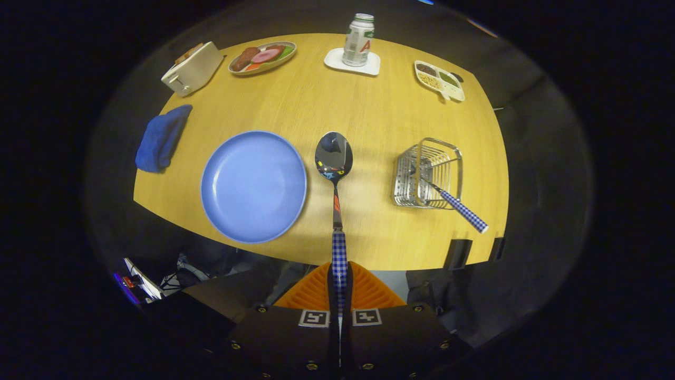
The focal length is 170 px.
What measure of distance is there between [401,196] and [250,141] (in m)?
0.283

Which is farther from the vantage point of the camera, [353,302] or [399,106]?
[399,106]

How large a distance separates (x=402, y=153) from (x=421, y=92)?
21.3cm

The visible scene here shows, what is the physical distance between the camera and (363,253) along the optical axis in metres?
0.272

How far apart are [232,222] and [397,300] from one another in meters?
0.289

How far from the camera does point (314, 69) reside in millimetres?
296

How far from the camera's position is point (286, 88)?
0.289 metres

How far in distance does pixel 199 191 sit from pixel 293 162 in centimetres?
23.4

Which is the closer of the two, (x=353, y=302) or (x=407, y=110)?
(x=353, y=302)

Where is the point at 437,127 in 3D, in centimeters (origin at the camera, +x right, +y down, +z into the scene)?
(20.8, -16.2, 30.4)

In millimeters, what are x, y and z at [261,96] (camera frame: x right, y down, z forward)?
(-179, -245, 286)

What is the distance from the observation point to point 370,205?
0.917 feet

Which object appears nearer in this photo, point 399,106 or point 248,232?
point 248,232

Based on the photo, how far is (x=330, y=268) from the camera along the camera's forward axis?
12.2cm

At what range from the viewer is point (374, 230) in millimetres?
276

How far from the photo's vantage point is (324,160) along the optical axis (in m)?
0.175

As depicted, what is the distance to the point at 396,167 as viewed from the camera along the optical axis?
28.4 centimetres

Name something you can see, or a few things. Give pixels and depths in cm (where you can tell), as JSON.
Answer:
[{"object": "white coaster", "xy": [367, 68], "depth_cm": 29.6}, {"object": "folded blue cloth", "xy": [161, 139]}, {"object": "spoon", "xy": [334, 158], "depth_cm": 17.3}, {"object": "blue plate", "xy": [253, 186], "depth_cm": 26.6}, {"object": "wire cutlery holder", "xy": [428, 173]}, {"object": "white toaster", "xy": [192, 68]}]
